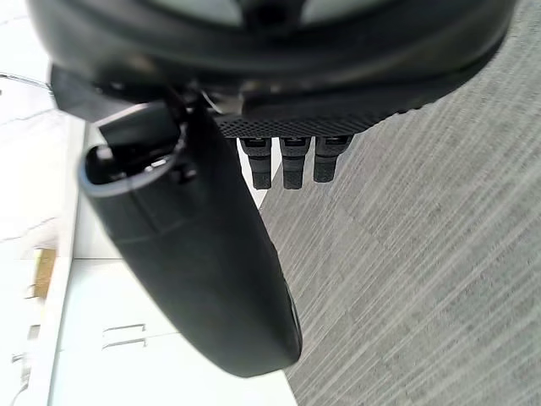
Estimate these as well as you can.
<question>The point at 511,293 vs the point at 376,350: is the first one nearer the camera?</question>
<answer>Yes</answer>
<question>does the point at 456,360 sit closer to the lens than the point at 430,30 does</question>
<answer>No</answer>
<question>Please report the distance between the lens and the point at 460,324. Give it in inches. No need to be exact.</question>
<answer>22</answer>
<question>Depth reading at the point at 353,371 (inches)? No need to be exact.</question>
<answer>31</answer>
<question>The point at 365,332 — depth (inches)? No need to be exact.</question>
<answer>30</answer>
